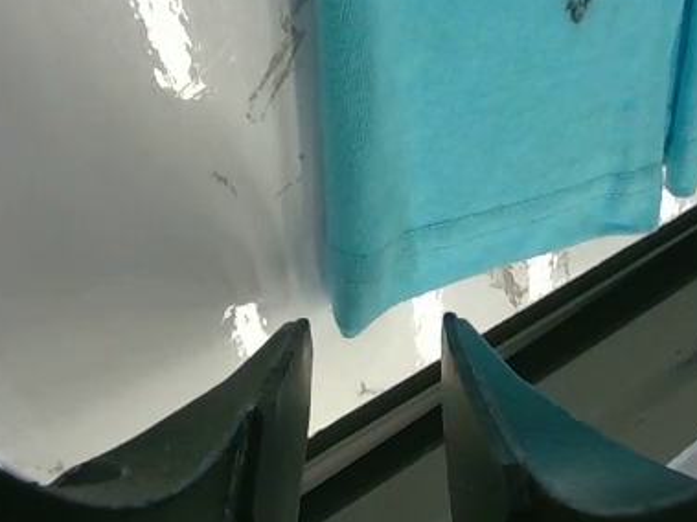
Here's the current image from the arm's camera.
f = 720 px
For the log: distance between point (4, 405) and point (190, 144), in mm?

59 mm.

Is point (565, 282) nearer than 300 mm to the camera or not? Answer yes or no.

Yes.

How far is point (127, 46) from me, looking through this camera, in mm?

116 mm.

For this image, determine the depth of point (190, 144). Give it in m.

0.130 m.

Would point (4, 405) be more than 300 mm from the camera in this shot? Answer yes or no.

No.

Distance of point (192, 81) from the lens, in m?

0.125 m.

